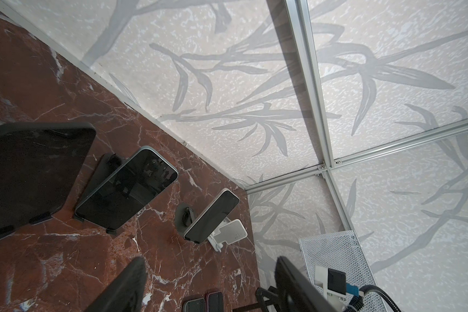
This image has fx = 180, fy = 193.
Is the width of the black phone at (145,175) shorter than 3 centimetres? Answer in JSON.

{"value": false}

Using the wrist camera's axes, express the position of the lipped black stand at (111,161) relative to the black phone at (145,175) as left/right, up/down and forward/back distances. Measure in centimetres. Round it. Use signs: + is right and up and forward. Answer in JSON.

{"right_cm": -9, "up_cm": 2, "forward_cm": 8}

